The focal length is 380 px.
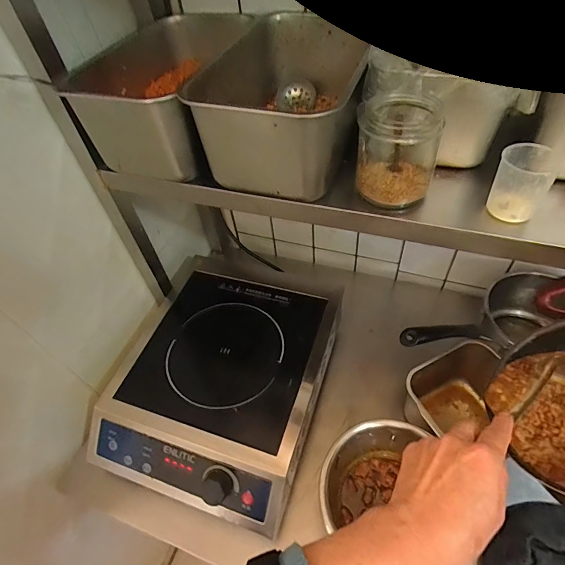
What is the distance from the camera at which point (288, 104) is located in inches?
22.52

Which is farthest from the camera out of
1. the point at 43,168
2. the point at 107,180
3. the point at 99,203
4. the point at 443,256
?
the point at 443,256

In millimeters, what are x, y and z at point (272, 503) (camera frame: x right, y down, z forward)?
(-14, 303, 517)

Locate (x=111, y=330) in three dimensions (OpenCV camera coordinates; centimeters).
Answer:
(-31.9, 8.9, 70.1)

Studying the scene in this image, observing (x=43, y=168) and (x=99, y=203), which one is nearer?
(x=43, y=168)

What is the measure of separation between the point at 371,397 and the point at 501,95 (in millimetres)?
492

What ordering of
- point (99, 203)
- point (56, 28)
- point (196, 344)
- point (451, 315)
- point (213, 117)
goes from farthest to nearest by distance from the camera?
point (451, 315) > point (196, 344) > point (99, 203) > point (56, 28) > point (213, 117)

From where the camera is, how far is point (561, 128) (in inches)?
15.52

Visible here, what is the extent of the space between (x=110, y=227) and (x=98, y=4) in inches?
12.08

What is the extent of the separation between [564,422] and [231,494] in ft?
1.393

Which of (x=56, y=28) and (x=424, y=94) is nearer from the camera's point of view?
(x=424, y=94)

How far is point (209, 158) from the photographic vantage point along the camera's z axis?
0.435 metres

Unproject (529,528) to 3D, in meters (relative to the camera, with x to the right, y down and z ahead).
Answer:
(0.328, 0.327, 0.501)

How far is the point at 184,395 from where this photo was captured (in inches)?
22.92

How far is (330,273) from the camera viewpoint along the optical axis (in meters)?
0.924

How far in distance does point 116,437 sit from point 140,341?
0.523 feet

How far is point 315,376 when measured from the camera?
0.599 m

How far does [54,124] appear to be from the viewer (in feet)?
1.606

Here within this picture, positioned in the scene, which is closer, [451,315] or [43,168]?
[43,168]

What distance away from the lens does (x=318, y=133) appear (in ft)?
1.230

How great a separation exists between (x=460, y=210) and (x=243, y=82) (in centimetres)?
33.3

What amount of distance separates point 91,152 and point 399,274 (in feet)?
2.097

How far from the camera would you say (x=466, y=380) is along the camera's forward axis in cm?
67.9
